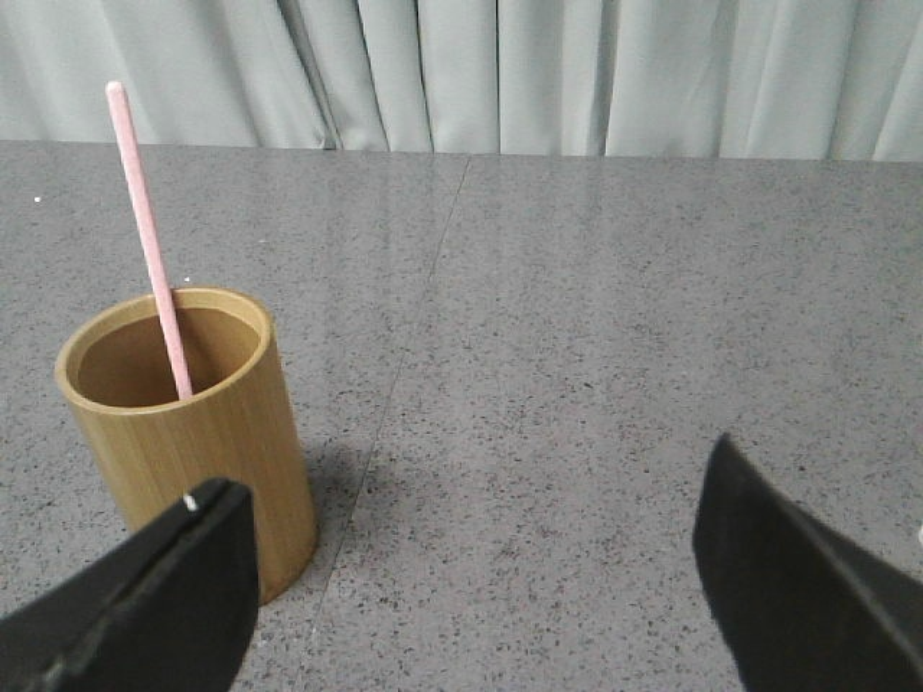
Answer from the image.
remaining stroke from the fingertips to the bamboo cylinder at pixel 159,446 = 13.2 cm
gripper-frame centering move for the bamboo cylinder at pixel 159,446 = 11.3 cm left / 6.1 cm down
